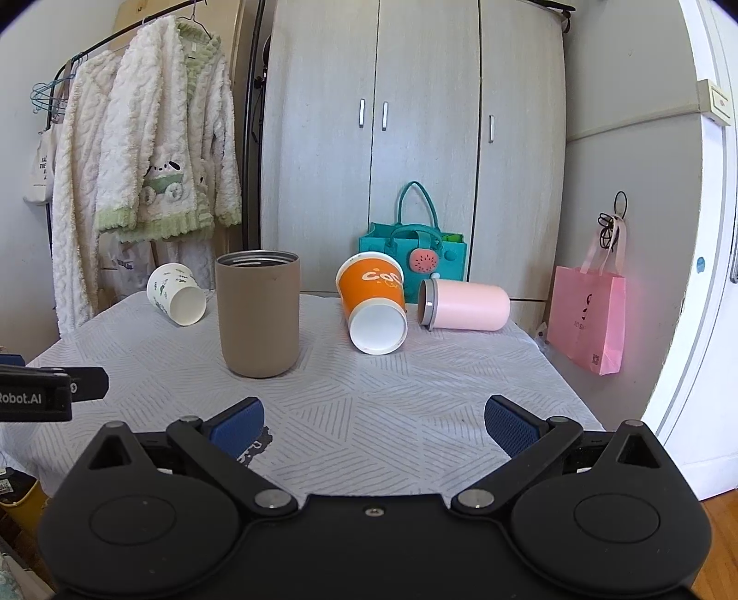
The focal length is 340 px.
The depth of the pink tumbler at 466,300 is 404 mm.
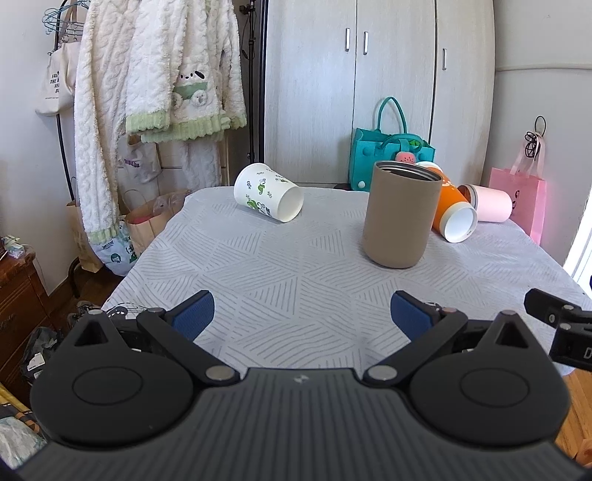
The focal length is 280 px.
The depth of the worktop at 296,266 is 284 mm.
